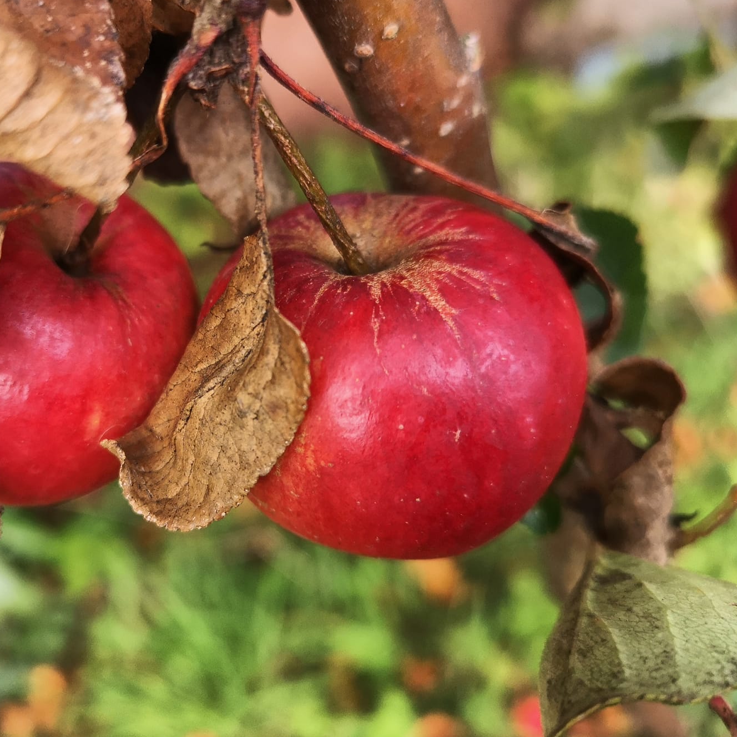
What's the grasp width for the ripe red apple at (422, 377), in m?
approx. 0.070 m
